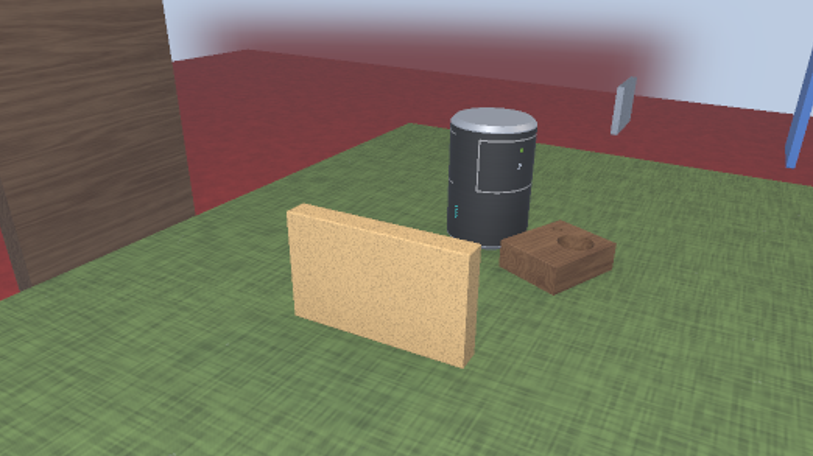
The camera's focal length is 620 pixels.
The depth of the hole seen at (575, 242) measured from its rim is 0.5 inches.
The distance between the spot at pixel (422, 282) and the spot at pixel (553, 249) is 6.1 inches.
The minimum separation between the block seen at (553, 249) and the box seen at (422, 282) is 4.0 inches.
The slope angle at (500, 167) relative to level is 90°.
